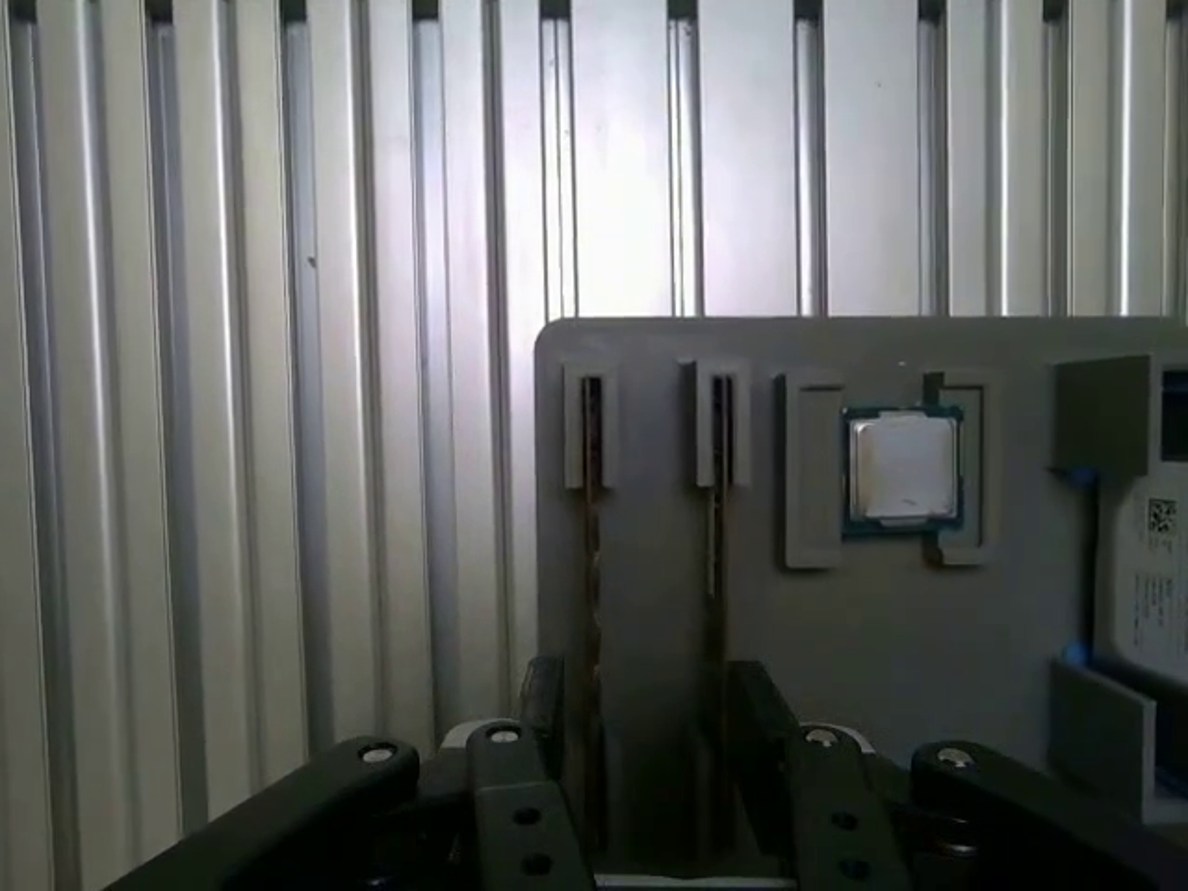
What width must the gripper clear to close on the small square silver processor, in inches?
1.3
